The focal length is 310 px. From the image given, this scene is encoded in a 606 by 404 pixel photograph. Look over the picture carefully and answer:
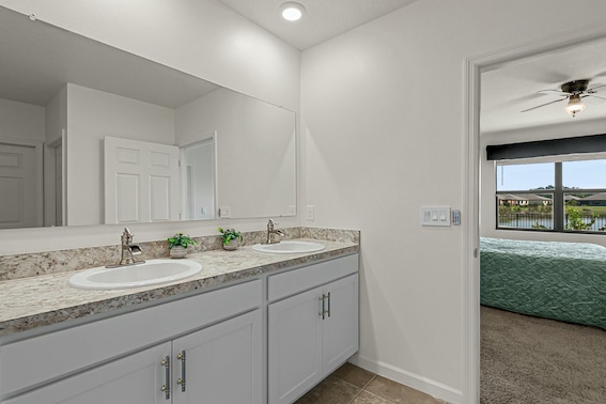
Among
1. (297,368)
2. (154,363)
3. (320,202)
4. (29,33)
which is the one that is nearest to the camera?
(154,363)

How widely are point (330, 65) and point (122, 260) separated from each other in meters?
1.96

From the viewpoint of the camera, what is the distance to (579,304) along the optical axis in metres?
2.89

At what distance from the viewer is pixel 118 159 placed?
1.56 metres

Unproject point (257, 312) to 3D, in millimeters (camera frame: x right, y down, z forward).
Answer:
(-219, 527, 1463)

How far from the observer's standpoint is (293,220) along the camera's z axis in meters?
2.53

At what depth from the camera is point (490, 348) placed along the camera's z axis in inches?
96.9

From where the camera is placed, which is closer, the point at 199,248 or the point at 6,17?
the point at 6,17

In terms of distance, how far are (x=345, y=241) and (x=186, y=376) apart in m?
1.41

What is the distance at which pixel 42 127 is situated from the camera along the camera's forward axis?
4.40 feet

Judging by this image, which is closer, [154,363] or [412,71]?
[154,363]

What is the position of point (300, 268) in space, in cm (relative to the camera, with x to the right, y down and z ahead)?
(-1, 37, 172)

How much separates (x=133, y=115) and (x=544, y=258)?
3.77 metres

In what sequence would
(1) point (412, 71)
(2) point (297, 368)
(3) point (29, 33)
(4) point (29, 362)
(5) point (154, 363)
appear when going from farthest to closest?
(1) point (412, 71), (2) point (297, 368), (3) point (29, 33), (5) point (154, 363), (4) point (29, 362)

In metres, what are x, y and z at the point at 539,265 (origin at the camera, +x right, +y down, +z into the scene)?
(2.35, 0.63, 3.10)

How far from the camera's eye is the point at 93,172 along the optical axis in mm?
1465

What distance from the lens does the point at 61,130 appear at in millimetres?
1387

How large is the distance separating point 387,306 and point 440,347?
0.39 metres

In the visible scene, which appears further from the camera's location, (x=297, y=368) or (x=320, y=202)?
(x=320, y=202)

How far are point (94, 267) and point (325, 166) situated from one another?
163cm

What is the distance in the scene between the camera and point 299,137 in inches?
102

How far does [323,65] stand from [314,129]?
1.65 ft

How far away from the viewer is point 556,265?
3019 millimetres
